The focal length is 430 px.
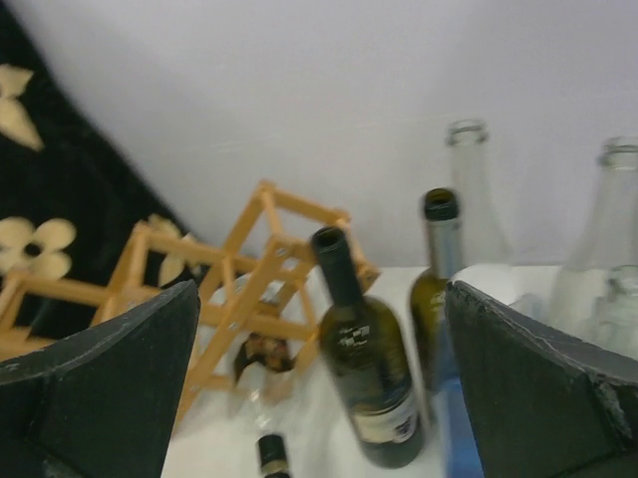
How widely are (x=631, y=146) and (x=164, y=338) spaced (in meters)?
0.324

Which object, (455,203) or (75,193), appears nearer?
(455,203)

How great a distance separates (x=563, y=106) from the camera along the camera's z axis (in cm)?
49.6

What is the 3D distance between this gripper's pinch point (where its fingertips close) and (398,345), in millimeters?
229

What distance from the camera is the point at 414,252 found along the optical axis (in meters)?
0.691

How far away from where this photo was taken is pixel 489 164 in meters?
0.565

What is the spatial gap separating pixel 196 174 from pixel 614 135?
576mm

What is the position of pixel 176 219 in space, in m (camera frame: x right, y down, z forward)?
(-0.247, -0.034, 0.752)

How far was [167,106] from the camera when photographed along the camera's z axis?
61.8 centimetres

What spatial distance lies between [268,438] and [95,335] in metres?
0.366

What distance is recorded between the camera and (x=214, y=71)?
56.7cm

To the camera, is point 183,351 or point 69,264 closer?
point 183,351

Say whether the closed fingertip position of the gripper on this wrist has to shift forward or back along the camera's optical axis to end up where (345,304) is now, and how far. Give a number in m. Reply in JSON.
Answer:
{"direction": "forward", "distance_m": 0.180}

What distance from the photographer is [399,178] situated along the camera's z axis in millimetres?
611

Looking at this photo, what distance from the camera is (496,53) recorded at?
1.563ft

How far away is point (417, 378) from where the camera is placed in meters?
0.490

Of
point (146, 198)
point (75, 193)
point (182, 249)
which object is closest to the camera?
point (182, 249)

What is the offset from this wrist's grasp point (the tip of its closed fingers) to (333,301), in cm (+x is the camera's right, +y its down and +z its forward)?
(1.1, 3.1, 18.1)

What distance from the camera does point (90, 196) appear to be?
0.621m

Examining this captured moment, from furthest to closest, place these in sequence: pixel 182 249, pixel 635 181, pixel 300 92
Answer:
pixel 300 92 → pixel 182 249 → pixel 635 181

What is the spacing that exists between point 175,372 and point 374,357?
240mm

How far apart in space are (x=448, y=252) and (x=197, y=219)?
534 mm

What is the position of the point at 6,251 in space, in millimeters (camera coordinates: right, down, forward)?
(-405, 16, 559)

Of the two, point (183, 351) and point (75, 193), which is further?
point (75, 193)

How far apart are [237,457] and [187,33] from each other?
52.2cm

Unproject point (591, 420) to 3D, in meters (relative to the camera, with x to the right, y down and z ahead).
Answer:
(0.044, 0.029, 0.067)

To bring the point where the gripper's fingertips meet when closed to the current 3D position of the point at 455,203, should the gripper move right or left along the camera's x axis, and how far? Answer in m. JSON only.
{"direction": "right", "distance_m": 0.095}
